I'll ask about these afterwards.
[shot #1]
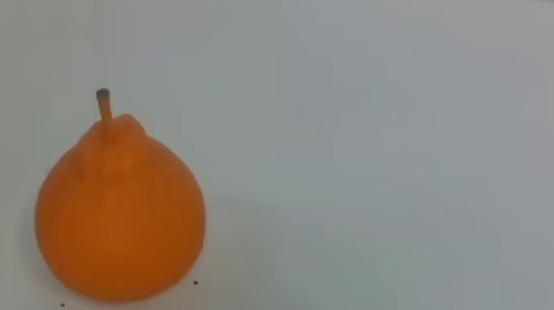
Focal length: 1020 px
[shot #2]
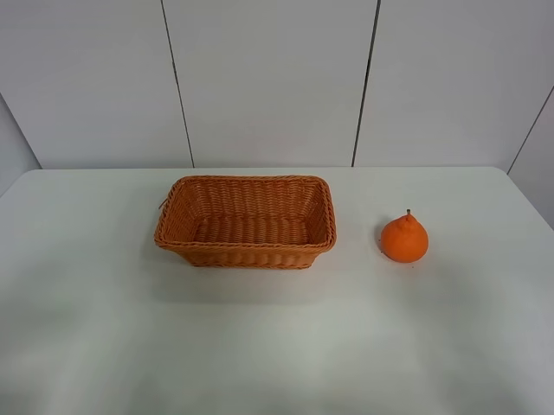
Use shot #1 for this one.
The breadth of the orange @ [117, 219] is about 80 mm.
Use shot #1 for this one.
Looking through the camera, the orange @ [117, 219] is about 457 mm away.
